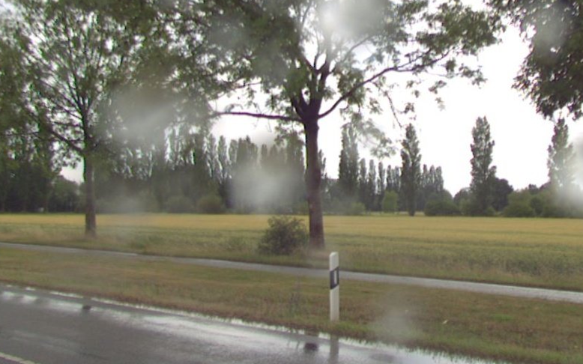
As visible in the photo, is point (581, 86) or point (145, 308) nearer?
point (145, 308)

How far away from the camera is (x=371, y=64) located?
24405 mm

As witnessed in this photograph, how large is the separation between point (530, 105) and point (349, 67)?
33.2 ft

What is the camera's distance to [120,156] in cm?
3320

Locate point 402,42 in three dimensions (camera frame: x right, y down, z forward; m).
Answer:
(3.14, -3.80, 20.84)

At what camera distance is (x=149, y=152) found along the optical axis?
32862mm

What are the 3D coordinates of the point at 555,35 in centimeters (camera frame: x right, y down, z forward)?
(422, -227, 1174)

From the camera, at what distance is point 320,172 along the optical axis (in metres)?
23.0

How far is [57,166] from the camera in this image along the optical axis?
113 feet

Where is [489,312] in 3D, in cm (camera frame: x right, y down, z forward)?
(305, 195, 1131)

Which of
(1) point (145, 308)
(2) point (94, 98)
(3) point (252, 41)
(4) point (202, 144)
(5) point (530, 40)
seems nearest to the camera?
(1) point (145, 308)

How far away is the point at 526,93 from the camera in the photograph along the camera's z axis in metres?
13.0

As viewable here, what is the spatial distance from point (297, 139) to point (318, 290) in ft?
44.7

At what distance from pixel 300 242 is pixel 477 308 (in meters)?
13.0

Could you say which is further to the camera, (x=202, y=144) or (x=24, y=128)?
(x=24, y=128)

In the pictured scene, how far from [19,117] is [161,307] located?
20707 mm

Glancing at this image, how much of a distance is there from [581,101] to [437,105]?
9588 mm

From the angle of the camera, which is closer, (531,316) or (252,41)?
(531,316)

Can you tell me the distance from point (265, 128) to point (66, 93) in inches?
399

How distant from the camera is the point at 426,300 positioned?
12688 mm

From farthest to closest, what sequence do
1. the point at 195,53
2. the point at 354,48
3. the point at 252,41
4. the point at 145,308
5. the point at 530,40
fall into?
the point at 354,48
the point at 252,41
the point at 195,53
the point at 530,40
the point at 145,308

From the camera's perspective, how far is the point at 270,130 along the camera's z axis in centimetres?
2685

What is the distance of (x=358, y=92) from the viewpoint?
2531 cm
